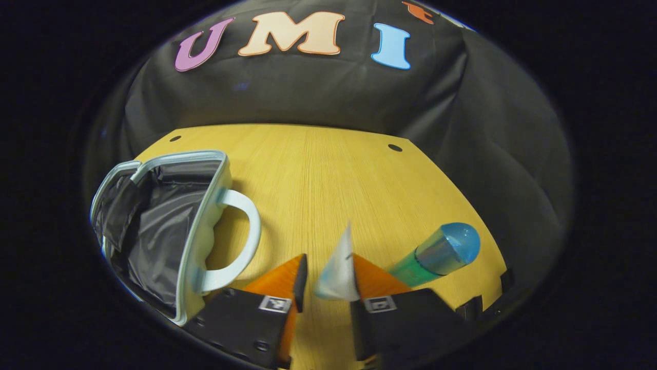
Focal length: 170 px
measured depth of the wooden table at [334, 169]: 14.0 inches
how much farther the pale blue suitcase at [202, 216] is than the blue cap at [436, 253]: 2.2 inches
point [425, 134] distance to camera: 24.1 inches
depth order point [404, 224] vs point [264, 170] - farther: point [264, 170]
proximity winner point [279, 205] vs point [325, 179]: point [279, 205]
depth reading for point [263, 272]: 6.2 inches
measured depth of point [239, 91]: 16.8 inches
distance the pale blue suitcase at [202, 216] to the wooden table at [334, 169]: 10.9 inches
